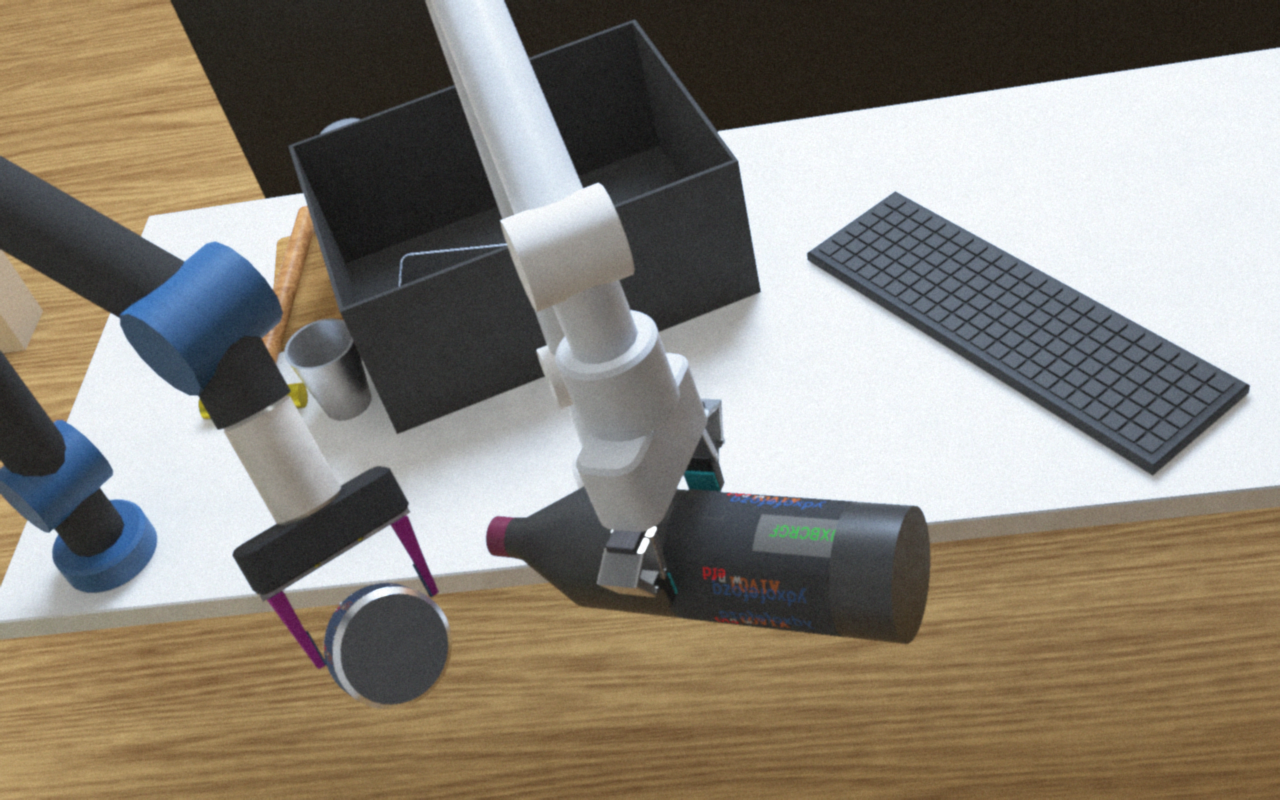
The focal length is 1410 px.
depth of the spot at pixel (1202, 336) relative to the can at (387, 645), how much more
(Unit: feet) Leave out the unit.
1.1
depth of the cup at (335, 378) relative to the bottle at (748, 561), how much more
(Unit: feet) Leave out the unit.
1.6
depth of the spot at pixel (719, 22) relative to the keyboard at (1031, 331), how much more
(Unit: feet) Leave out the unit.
2.0
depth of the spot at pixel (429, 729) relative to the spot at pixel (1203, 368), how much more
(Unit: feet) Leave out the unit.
2.7
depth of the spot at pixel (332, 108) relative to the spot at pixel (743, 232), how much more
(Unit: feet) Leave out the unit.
2.1
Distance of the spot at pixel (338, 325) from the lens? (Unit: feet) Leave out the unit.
4.7
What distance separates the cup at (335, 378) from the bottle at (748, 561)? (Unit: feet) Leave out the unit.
2.1
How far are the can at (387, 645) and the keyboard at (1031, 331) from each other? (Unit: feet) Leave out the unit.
2.3
